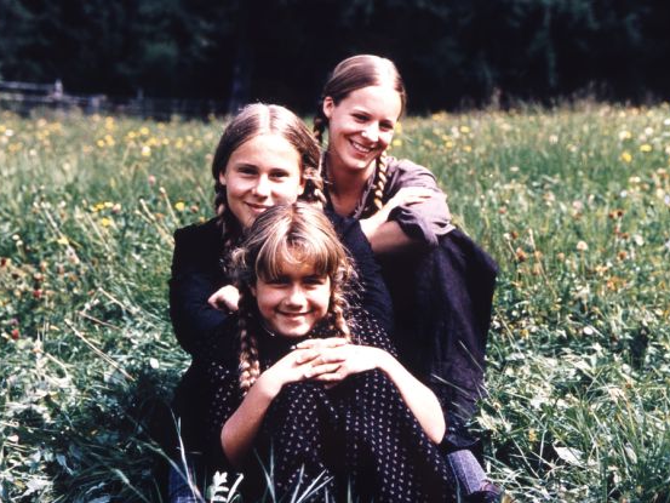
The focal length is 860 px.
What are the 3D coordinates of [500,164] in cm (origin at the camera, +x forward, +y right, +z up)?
(518, 99, 52)

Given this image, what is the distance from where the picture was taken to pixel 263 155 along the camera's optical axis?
2.56 m

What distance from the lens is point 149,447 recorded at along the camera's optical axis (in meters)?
2.51

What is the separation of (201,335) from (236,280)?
0.24m

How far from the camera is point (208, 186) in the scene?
469 centimetres

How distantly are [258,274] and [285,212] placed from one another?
178mm

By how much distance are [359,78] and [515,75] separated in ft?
65.2

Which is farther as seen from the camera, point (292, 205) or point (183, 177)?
point (183, 177)

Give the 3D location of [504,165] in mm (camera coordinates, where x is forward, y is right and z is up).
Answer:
(5138, 1007, 511)

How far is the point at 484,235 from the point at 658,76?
2024 centimetres

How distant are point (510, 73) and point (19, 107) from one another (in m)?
12.1

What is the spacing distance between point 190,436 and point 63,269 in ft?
5.86

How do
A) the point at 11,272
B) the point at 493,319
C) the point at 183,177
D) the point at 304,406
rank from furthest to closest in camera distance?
1. the point at 183,177
2. the point at 11,272
3. the point at 493,319
4. the point at 304,406

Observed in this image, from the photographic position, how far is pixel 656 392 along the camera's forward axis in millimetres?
2542

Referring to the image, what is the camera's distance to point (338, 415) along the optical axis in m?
2.15

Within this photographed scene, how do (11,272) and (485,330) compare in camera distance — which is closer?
(485,330)

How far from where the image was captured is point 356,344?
2.37 metres

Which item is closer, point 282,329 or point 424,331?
point 282,329

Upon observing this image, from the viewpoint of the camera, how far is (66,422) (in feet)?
9.12

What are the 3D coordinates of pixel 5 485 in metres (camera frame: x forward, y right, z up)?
(2.47, -0.94, -0.67)

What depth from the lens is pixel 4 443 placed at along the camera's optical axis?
2626mm

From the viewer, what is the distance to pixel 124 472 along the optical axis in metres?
2.60

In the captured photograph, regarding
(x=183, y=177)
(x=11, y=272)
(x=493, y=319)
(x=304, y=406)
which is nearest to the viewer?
(x=304, y=406)
